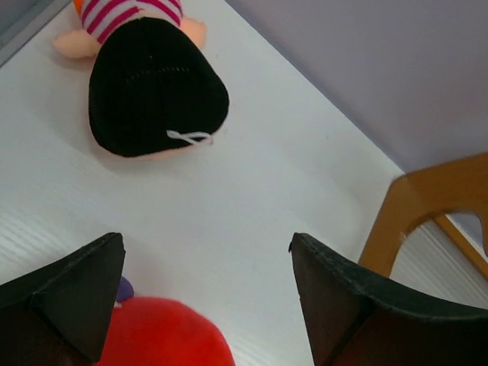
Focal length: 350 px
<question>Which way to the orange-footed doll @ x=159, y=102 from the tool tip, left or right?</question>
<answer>Left.</answer>
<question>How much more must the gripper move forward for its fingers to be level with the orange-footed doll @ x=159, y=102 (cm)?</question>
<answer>About 11.6 centimetres.</answer>
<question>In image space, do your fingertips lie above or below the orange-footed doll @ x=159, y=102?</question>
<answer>Below.</answer>
